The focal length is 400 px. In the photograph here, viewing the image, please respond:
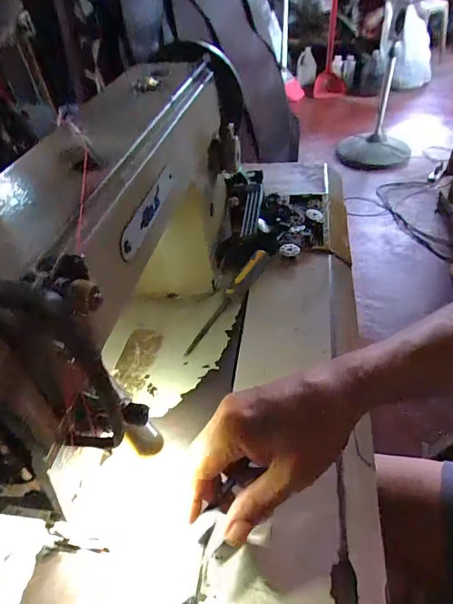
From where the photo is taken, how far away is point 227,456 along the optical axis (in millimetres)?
251

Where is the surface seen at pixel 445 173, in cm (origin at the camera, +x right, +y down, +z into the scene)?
(118.9, -70.0, 218.4)

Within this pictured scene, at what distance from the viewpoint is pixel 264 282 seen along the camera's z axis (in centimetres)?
50.8

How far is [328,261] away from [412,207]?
5.746 feet

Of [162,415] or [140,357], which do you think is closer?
[162,415]

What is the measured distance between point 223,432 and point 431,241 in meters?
1.785

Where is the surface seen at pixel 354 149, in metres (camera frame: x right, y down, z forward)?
(0.752, -0.894, 2.358)

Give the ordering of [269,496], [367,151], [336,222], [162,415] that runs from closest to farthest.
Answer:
[269,496] < [162,415] < [336,222] < [367,151]

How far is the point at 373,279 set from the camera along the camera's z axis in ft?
5.330

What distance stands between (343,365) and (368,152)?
2.378 metres

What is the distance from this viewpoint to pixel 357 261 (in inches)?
66.88

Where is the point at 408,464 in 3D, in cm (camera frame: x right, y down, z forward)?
(22.1, 19.8, 48.9)

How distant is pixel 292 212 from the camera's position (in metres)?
0.582

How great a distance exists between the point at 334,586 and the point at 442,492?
0.270 m

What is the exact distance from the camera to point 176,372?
1.305ft

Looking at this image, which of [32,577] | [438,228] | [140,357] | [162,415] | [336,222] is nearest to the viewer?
[32,577]

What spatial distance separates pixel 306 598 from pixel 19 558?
0.655 feet

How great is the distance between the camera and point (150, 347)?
16.65 inches

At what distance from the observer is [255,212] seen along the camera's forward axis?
53.2 cm

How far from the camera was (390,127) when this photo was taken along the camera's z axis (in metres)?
2.565

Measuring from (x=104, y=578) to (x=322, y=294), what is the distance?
0.382 metres

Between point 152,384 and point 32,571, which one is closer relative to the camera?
point 32,571

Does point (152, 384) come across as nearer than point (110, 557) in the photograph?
No
